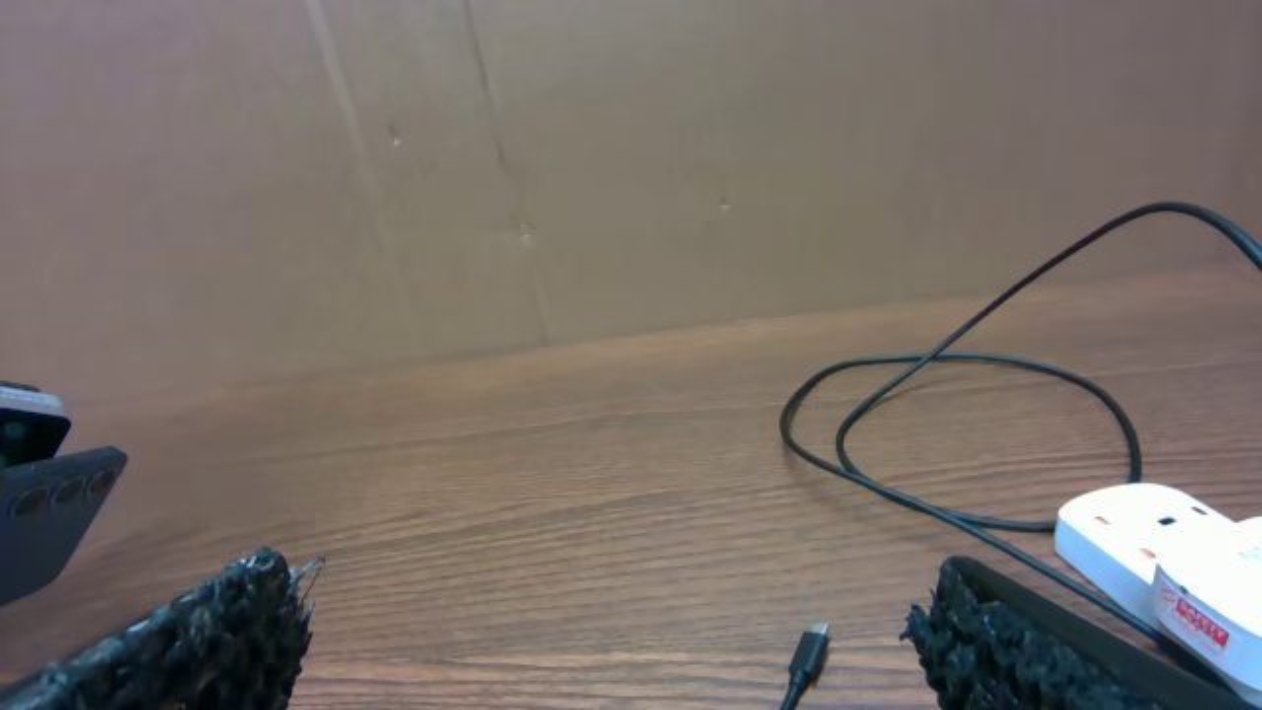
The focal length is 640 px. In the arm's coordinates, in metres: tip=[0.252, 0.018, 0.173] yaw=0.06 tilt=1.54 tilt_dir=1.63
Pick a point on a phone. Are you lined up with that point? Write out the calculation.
Phone: at (54, 490)
Going straight down, the gripper lands: below the picture
Error right in the picture ≈ -0.251 m
Error up in the picture ≈ 0.141 m
Picture right, in the arm's axes = (cos(yaw), sin(yaw)) = (cos(0.06), sin(0.06)) = (0.998, 0.060)
Picture up, in the arm's axes = (-sin(yaw), cos(yaw)) = (-0.060, 0.998)
Move = error right × picture right + error up × picture up = -0.251 × (0.998, 0.060) + 0.141 × (-0.060, 0.998) = (-0.259, 0.126) m
New position = tip + move = (0.252, 0.018) + (-0.259, 0.126) = (-0.007, 0.144) m
Distance to move = √((-0.259)² + 0.126²) = 0.288 m
Lined up (within 0.02 m)? 0.288 ≥ 0.02, so no
